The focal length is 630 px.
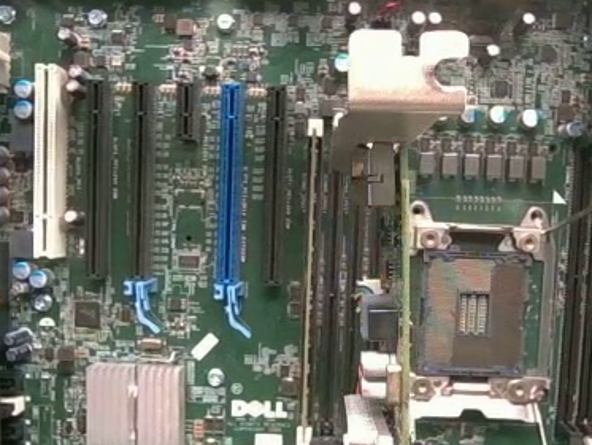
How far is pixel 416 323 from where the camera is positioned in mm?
291

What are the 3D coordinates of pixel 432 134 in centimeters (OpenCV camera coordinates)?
(6.4, -4.1, 29.2)

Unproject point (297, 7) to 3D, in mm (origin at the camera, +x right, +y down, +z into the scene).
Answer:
(1, -99, 296)

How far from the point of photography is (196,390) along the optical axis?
0.296 meters

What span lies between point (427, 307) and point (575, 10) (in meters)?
0.155

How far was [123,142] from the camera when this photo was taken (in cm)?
29.9

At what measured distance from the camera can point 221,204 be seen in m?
0.286

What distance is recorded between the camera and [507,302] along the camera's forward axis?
28.9cm

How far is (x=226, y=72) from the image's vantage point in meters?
0.297

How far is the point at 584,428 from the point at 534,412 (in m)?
0.029

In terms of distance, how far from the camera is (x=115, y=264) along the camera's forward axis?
0.298 meters

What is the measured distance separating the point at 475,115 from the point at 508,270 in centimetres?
7.4

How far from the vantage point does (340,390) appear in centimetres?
29.0

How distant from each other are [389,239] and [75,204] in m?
0.147

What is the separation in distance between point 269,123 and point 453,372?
0.472 feet

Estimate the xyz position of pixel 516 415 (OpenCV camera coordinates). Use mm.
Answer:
(103, 89, 278)

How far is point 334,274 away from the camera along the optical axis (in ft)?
0.952

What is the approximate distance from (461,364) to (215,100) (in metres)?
0.169
